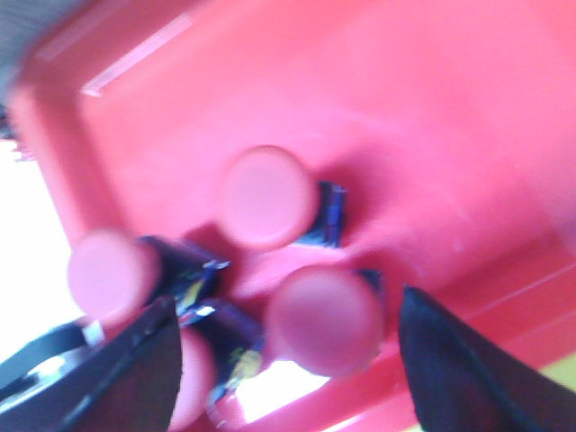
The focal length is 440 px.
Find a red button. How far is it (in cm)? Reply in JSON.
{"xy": [268, 195], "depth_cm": 15.3}
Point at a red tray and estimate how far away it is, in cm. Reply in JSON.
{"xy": [435, 105], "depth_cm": 21.8}
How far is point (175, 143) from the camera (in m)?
0.256
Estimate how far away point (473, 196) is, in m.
0.208
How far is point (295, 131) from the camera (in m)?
0.237
